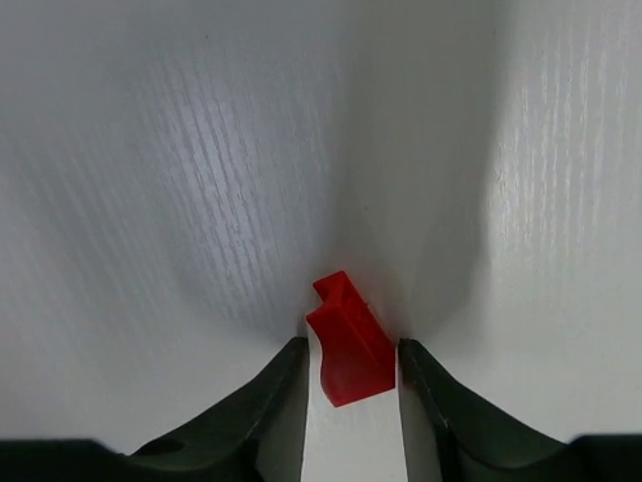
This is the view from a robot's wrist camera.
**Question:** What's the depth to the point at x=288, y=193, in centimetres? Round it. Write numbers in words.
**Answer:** twelve centimetres

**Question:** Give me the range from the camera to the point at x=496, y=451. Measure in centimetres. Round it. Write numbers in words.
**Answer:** six centimetres

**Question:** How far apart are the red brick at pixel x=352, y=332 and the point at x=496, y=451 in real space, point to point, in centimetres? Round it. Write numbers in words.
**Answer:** seven centimetres

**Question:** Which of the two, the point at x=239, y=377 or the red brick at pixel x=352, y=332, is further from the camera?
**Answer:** the point at x=239, y=377

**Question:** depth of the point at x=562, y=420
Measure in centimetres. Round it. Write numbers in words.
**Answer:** fifteen centimetres

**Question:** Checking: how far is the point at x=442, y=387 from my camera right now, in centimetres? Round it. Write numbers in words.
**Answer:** ten centimetres

